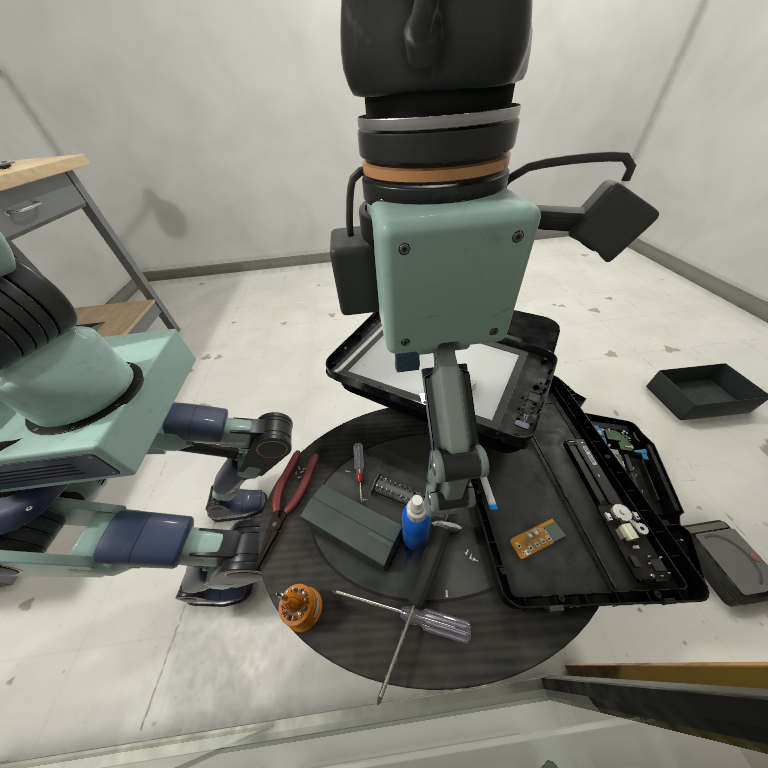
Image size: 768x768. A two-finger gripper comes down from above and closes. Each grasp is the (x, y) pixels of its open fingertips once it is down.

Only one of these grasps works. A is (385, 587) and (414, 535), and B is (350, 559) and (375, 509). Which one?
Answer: B

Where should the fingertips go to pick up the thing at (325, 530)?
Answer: [[338, 552], [365, 503]]

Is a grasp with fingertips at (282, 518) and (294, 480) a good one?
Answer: No

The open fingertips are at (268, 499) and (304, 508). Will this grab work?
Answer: Yes

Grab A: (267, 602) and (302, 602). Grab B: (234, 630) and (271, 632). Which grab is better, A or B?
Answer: A

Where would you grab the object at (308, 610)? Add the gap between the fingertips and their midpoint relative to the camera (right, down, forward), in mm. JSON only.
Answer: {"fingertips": [[273, 620], [298, 579]], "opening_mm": 46, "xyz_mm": [-122, 268, 360]}

